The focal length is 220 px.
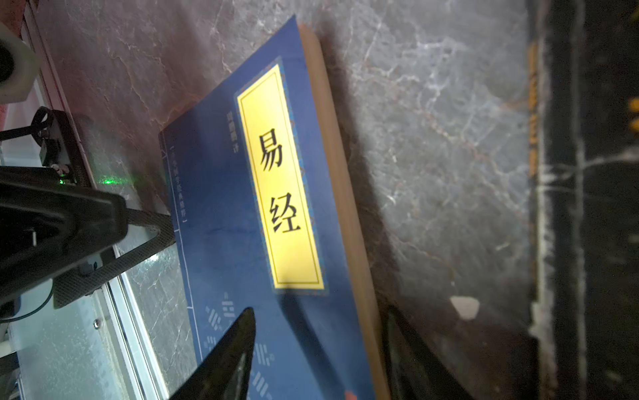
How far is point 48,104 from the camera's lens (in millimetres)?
285

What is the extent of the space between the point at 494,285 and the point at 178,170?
0.568 ft

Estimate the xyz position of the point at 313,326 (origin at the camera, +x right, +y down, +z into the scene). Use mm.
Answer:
(-1, 51, 93)

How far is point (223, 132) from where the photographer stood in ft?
0.395

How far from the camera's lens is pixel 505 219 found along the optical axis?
7.6cm

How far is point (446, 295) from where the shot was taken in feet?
0.281

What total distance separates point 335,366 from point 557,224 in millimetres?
85

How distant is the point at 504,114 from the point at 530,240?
40 millimetres

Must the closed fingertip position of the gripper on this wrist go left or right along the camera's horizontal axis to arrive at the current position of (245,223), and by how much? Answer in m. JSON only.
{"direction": "left", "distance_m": 0.035}

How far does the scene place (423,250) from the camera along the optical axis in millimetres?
89

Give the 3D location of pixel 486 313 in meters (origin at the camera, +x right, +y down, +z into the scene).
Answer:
(0.060, 0.039, 0.080)

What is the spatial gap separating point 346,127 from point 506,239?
0.071 m

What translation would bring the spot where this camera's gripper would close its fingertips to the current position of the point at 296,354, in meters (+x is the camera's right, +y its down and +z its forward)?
(-0.008, 0.016, 0.006)

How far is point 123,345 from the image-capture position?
22.0 cm

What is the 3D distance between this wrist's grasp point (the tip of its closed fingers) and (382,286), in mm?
33

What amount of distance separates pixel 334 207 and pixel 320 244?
0.015 m

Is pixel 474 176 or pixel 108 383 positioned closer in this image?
pixel 474 176

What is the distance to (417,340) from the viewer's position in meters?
0.074

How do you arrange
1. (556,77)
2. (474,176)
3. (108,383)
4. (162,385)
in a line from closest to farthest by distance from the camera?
1. (556,77)
2. (474,176)
3. (162,385)
4. (108,383)

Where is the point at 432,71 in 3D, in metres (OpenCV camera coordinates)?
(0.044, -0.043, 0.085)

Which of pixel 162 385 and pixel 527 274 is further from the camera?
pixel 162 385

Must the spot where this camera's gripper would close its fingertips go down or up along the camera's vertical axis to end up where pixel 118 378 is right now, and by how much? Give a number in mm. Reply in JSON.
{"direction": "down", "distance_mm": 124}

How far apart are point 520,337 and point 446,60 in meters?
0.093

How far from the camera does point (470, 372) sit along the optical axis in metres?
0.083

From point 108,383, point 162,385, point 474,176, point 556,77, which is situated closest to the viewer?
point 556,77

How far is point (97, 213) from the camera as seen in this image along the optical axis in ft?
0.251

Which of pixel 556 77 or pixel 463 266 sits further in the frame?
pixel 463 266
